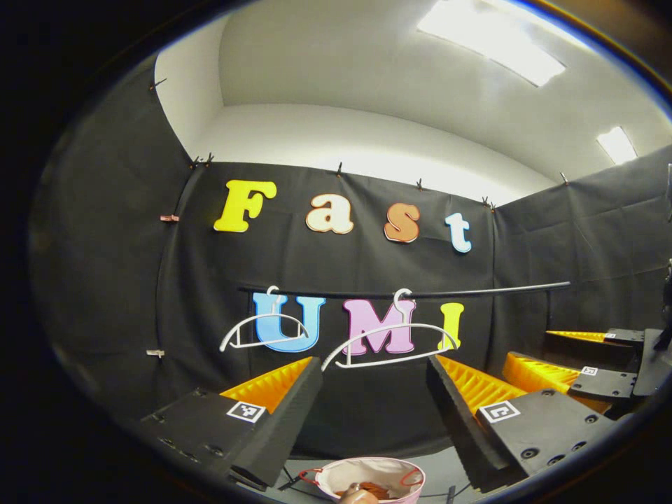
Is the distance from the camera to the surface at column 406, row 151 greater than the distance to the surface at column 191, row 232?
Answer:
Yes.
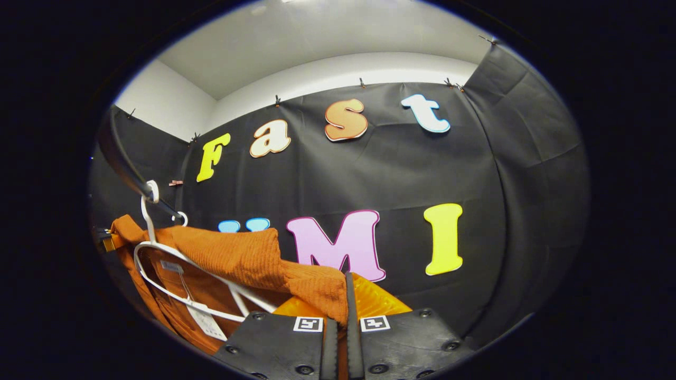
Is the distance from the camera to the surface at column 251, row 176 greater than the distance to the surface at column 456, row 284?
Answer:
Yes.
